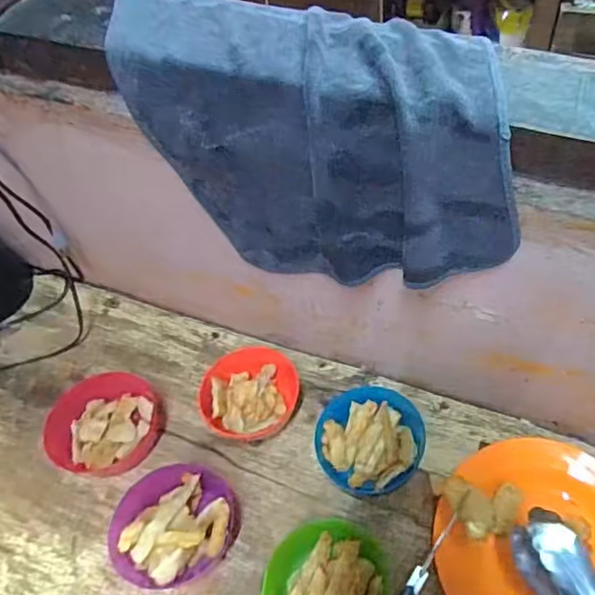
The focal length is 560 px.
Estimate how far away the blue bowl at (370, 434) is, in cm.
61.6
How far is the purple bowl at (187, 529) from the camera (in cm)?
56.1
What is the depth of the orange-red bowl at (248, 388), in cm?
64.1
